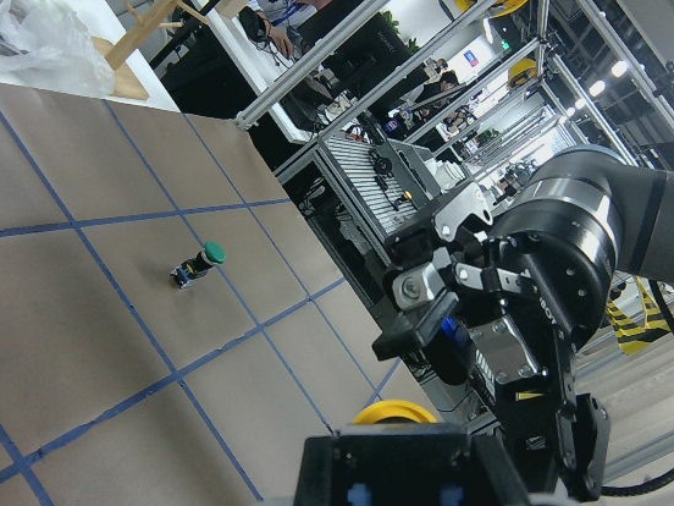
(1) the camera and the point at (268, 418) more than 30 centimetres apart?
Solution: yes
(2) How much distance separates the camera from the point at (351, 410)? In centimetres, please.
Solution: 104.3 centimetres
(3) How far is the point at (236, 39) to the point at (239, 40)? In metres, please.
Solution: 0.036 metres
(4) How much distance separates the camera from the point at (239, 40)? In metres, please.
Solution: 2.194 metres
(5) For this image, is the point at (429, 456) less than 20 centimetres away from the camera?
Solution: yes
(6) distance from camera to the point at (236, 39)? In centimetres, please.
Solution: 216.0 centimetres
